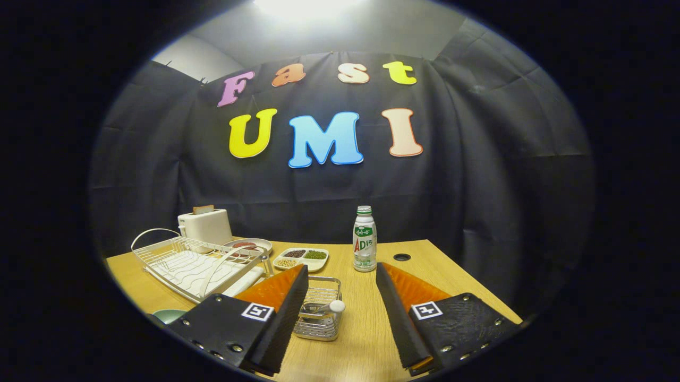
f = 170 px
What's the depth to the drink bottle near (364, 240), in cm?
Estimated at 40.9 cm.
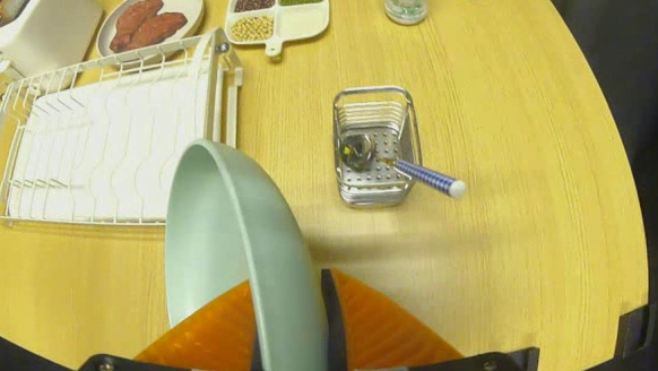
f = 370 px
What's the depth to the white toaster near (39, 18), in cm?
Estimated at 37.3 cm.
